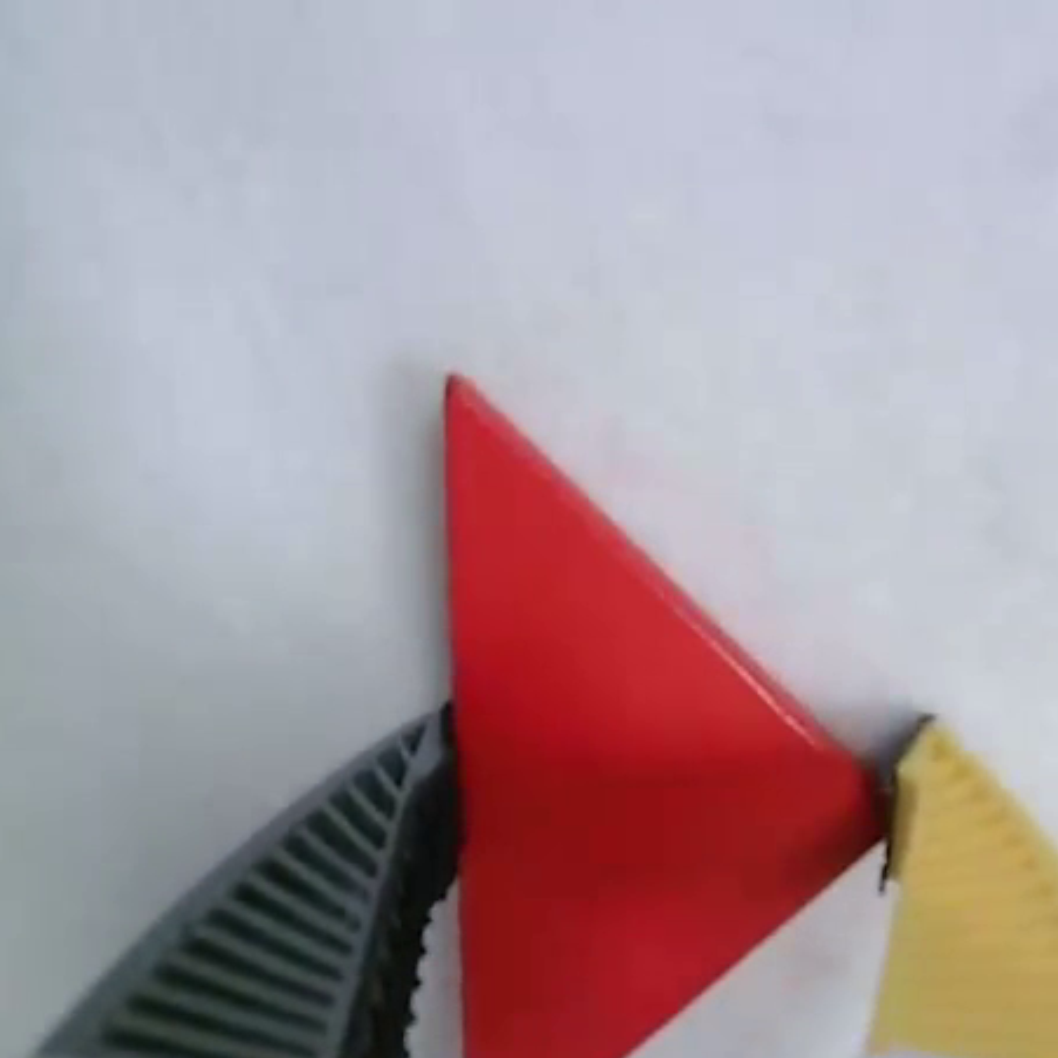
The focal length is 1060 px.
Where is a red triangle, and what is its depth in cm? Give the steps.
Position in the image: (658, 803)
Edge pixels: (460, 752), (830, 740)
Span in pixels = √((830 - 460)² + (752 - 740)²) = 370 px
True span ≈ 4.1 cm
Distance = focal length · true span / span in pixels = 1060 · 4.1 / 370 = 11.7 cm
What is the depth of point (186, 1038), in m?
0.081
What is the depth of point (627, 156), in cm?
10.1
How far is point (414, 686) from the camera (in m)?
0.120
